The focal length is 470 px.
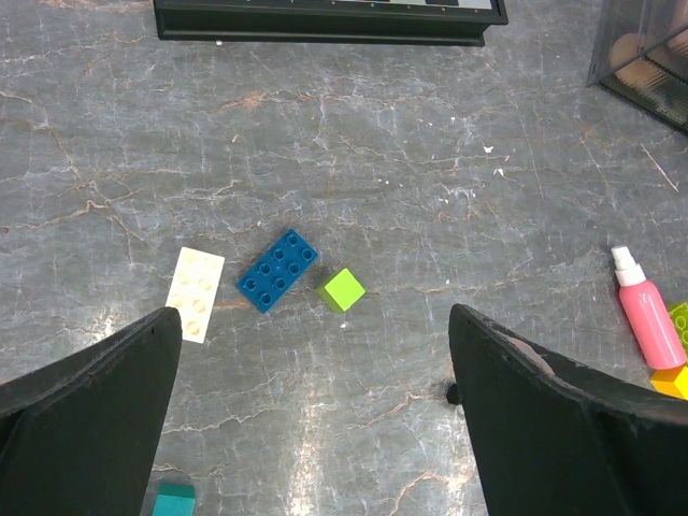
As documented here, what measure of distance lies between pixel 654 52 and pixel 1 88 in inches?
22.43

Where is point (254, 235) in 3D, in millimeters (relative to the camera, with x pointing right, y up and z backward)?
(-72, 17, -364)

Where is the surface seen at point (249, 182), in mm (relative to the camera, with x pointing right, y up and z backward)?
(-76, 61, -370)

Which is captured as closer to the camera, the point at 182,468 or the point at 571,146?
the point at 182,468

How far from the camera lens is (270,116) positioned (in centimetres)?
38.5

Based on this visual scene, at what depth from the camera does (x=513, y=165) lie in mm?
467

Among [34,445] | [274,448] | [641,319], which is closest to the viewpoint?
[34,445]

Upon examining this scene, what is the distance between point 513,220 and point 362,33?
0.736ft

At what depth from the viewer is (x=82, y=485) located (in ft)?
0.271

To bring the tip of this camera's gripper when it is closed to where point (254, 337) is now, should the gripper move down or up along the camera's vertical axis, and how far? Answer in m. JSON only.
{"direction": "down", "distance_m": 0.041}

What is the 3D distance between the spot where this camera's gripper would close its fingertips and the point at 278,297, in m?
0.210

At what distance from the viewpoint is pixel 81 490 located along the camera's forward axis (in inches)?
3.24

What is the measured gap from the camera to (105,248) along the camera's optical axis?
324 millimetres

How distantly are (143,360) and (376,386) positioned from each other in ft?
0.948

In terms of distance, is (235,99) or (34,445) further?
(235,99)

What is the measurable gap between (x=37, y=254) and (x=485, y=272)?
0.365m

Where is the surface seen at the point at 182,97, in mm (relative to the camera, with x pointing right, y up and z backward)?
(-129, 128, -361)

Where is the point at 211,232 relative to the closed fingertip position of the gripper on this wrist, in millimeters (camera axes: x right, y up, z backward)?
(-93, 38, -204)

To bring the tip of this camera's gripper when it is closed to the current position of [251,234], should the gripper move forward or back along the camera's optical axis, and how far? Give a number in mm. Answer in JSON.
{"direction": "forward", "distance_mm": 215}

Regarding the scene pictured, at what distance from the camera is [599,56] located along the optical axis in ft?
1.724

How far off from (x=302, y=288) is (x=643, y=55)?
409 mm

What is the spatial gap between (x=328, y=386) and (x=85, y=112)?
27.8 centimetres

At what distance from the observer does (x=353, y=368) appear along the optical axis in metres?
0.375

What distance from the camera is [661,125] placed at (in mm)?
553

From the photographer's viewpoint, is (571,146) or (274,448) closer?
(274,448)

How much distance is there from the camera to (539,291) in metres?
0.453

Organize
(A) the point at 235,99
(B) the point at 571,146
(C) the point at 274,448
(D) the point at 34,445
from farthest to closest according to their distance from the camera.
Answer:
(B) the point at 571,146
(A) the point at 235,99
(C) the point at 274,448
(D) the point at 34,445
